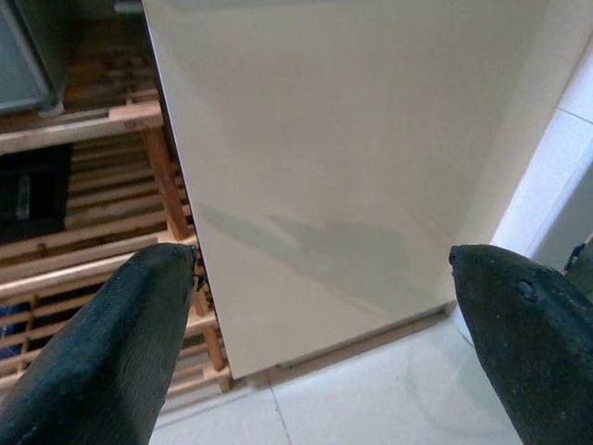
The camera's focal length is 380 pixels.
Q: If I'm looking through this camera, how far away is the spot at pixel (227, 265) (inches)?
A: 19.3 in
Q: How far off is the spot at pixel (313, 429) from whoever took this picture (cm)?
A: 71.5 cm
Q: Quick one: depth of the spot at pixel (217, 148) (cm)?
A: 36.2 cm
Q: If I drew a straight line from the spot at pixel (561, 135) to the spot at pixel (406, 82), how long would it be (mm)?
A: 287 mm
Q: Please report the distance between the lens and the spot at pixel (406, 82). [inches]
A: 15.8 in
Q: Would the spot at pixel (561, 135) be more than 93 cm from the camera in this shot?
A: nope
